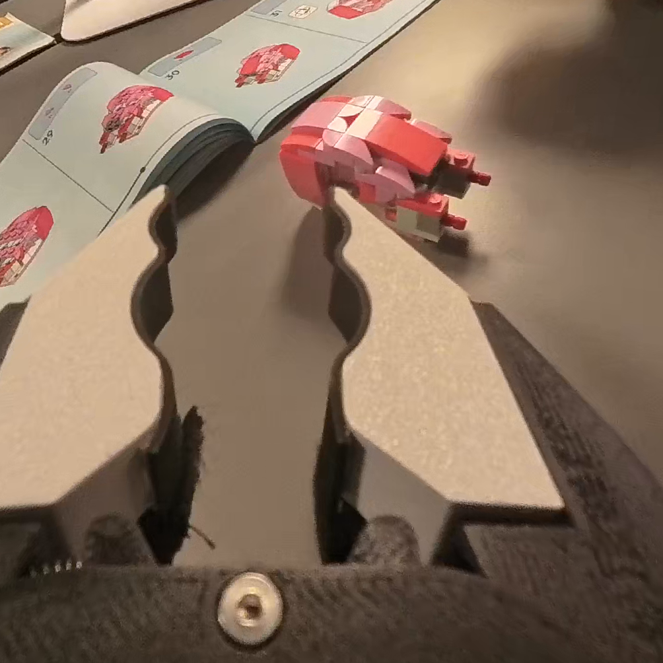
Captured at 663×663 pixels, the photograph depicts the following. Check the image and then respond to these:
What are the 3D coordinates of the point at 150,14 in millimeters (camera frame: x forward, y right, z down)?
(369, -144, -253)

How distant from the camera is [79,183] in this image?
0.248 m

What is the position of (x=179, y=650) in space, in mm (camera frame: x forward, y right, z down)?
(51, -14, 27)

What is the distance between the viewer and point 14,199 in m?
0.265

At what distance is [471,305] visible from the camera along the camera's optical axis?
99 mm

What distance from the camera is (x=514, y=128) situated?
241 millimetres

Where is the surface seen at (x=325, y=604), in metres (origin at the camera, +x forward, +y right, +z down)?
(0.056, -0.001, 0.025)

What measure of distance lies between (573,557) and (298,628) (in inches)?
1.27

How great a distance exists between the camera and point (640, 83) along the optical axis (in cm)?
24.5

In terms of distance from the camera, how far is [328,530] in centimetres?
16.3

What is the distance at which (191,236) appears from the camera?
234 millimetres

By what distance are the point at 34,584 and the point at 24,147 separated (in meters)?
0.304

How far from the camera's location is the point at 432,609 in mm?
57

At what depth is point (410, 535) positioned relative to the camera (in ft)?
0.216
